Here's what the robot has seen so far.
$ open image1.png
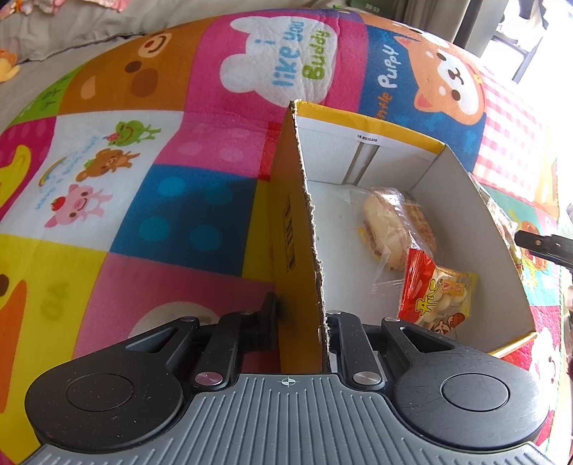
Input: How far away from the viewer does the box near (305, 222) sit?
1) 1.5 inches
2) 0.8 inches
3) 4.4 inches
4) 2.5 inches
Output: 3) 4.4 inches
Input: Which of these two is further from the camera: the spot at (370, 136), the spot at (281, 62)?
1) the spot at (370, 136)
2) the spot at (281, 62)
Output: 2) the spot at (281, 62)
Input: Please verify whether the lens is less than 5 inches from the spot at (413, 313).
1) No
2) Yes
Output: 1) No
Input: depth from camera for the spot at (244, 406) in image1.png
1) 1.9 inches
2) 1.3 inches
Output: 1) 1.9 inches
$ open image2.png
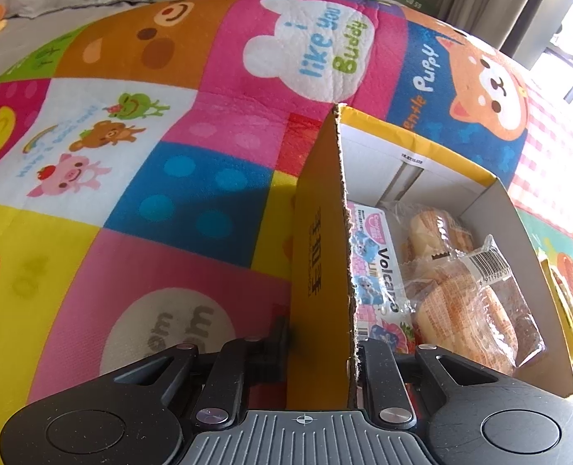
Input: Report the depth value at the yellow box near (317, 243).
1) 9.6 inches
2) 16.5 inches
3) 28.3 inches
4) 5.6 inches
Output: 4) 5.6 inches
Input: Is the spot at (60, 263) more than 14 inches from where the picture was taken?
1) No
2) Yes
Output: 1) No
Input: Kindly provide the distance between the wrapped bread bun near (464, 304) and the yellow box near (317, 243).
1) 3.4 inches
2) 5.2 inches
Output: 1) 3.4 inches
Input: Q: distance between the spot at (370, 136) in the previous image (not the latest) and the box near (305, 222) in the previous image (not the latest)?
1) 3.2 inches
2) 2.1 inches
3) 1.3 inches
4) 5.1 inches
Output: 4) 5.1 inches
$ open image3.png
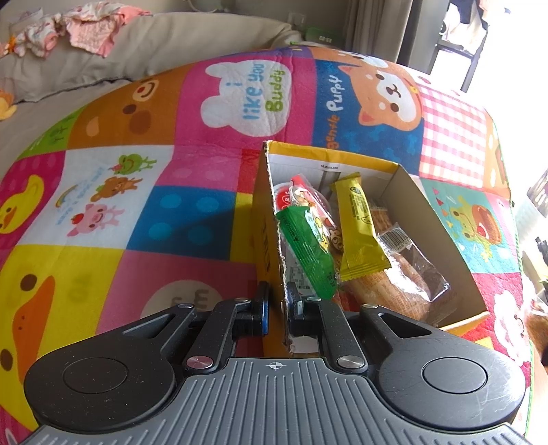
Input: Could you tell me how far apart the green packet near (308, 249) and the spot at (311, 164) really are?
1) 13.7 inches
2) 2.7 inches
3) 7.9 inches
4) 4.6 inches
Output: 4) 4.6 inches
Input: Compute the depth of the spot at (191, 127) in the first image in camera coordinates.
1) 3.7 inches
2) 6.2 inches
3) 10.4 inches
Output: 3) 10.4 inches
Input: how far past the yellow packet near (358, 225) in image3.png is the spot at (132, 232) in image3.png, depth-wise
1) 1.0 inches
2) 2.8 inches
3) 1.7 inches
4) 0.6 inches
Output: 3) 1.7 inches
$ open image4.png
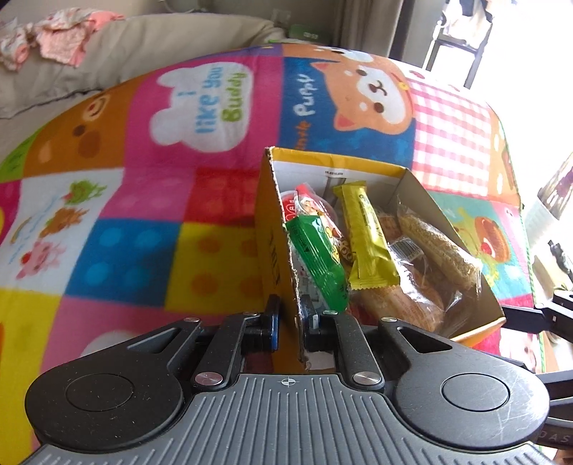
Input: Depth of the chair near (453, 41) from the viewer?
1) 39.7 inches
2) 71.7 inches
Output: 2) 71.7 inches
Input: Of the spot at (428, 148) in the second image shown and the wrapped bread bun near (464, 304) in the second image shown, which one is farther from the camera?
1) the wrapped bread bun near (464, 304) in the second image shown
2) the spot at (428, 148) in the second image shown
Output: 2) the spot at (428, 148) in the second image shown
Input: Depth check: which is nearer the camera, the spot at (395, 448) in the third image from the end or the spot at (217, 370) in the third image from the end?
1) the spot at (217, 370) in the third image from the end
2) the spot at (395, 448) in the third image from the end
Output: 2) the spot at (395, 448) in the third image from the end
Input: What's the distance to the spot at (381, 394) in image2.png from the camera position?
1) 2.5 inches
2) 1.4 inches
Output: 1) 2.5 inches
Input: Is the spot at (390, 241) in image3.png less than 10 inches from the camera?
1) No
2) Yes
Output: 2) Yes
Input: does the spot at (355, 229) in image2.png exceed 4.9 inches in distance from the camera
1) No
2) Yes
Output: 2) Yes
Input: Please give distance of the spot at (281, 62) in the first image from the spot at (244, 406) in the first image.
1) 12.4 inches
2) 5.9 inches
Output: 1) 12.4 inches
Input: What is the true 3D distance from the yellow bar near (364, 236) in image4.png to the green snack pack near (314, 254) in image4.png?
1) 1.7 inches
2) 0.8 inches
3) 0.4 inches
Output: 1) 1.7 inches
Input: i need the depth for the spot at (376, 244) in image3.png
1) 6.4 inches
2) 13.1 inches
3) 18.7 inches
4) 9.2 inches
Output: 1) 6.4 inches
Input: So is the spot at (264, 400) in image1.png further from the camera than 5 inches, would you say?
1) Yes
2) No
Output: 2) No
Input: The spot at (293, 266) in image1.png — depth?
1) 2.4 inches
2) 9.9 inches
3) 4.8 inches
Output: 3) 4.8 inches
